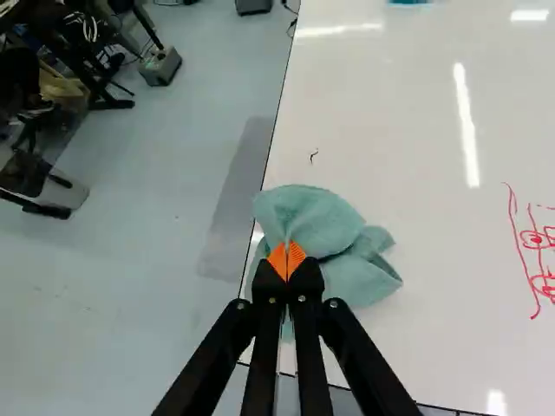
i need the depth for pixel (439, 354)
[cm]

21.5

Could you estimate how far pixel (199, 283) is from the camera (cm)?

112.5

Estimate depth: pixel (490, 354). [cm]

20.5

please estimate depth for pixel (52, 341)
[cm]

116.7

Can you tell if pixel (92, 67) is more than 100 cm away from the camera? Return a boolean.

true

